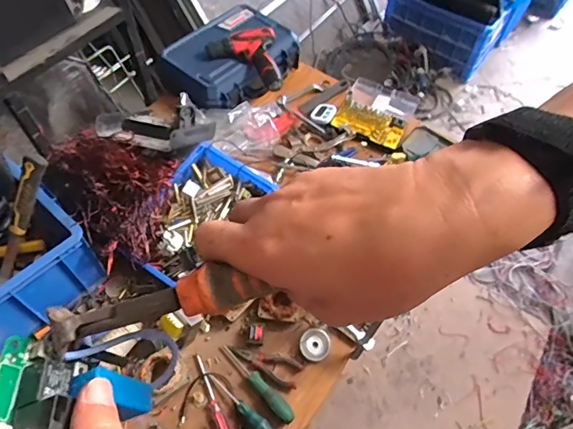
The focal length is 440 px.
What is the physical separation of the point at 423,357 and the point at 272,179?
0.997 m

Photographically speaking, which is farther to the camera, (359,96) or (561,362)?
(561,362)

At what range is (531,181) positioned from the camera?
0.171 metres

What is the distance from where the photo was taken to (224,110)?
1.150 metres

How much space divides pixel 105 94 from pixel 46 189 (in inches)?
30.26

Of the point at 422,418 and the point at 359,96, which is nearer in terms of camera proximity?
the point at 359,96

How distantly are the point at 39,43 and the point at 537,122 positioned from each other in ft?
4.018

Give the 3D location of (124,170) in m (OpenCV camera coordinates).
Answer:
(-0.308, -0.084, 0.853)

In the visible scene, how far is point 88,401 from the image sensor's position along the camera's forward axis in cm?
18.7

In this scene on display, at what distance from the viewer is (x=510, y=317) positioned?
1.743 meters

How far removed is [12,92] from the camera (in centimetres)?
103.1

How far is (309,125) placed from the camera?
119.8 cm

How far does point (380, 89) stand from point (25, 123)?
3.129 ft

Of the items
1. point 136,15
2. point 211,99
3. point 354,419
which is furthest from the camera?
point 136,15

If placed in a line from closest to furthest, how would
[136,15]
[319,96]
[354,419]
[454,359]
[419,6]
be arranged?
1. [319,96]
2. [354,419]
3. [454,359]
4. [136,15]
5. [419,6]

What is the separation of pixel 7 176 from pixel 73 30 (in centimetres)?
46.2

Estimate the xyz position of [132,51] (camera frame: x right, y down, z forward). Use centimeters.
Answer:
(-43.7, -46.6, 128.4)

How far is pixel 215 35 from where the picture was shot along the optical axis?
4.091 ft

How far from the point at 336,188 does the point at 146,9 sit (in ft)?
6.886

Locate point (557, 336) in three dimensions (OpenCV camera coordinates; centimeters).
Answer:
(108.9, 49.1, 172.4)

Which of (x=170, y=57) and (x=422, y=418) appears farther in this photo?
(x=422, y=418)

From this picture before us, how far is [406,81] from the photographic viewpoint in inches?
98.69

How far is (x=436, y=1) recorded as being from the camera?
7.978ft
